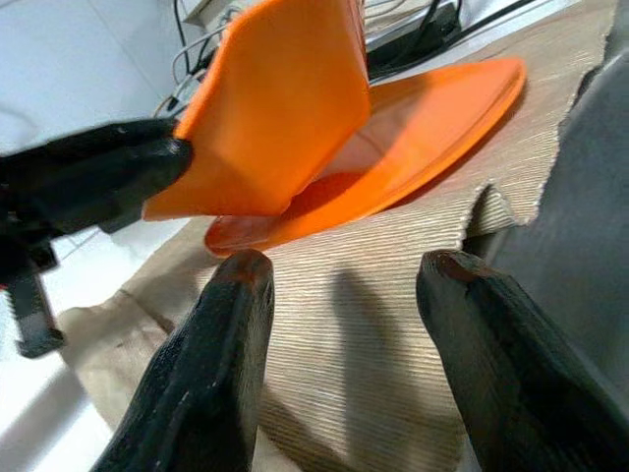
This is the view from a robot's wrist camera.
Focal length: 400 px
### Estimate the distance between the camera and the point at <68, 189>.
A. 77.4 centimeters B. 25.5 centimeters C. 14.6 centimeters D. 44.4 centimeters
C

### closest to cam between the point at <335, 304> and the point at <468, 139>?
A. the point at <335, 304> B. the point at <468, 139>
A

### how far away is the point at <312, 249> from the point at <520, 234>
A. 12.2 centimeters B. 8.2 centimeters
B

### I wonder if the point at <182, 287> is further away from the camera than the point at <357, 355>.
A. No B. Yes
B

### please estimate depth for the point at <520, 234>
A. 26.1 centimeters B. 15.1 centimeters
B

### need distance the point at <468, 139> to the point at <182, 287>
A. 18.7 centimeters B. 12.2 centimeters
A

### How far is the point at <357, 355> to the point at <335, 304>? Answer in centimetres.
2.4 centimeters

